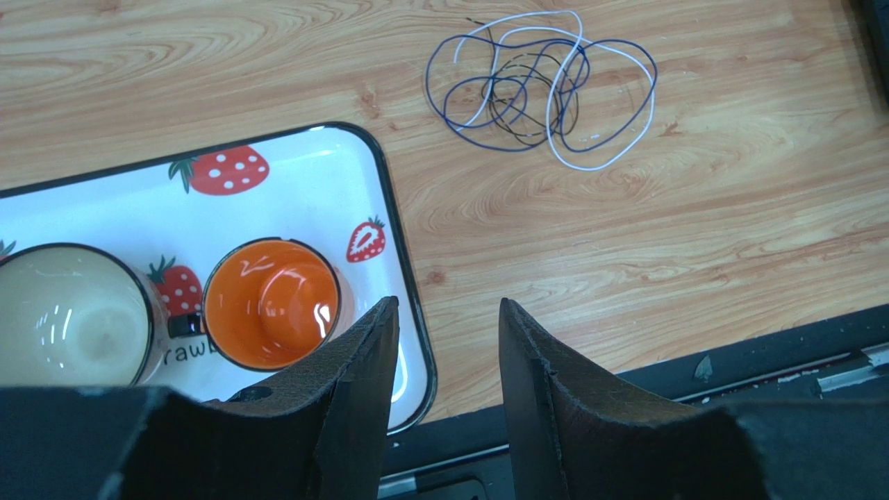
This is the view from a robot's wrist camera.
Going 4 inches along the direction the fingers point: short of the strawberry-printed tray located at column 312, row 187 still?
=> yep
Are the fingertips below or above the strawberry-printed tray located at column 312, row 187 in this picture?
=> below
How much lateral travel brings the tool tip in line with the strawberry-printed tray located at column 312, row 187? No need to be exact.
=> left: 5 inches
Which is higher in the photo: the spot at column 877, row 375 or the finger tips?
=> the finger tips
